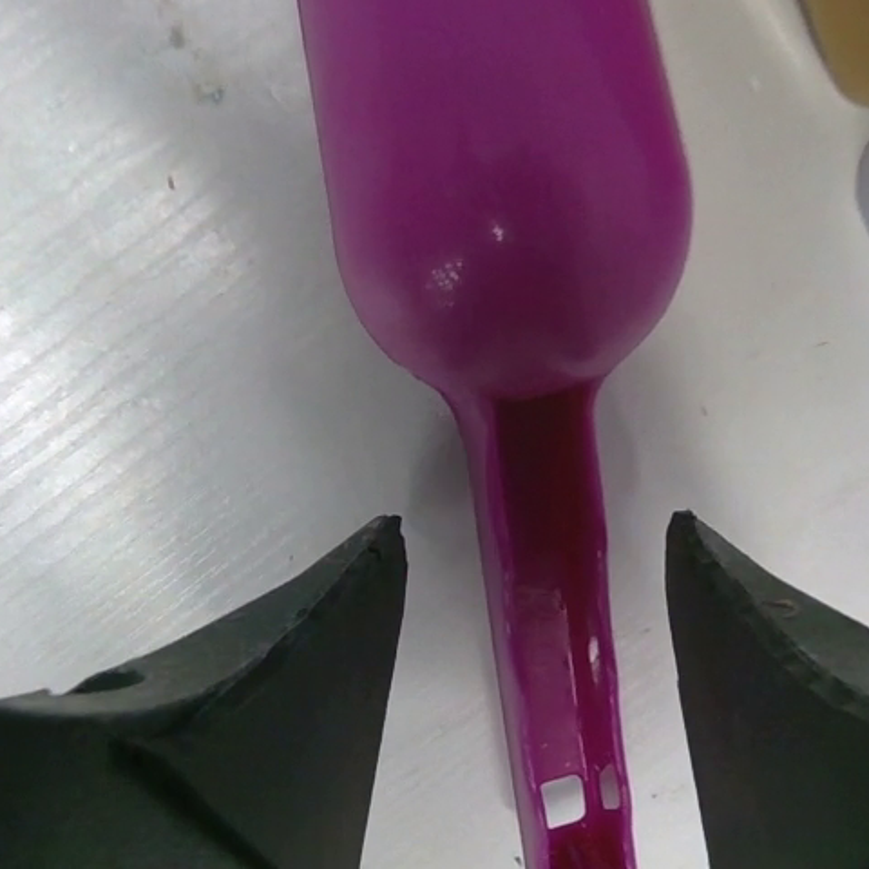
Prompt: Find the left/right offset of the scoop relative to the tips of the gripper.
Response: 0.2 inches to the left

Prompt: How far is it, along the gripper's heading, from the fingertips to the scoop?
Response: 0.7 inches

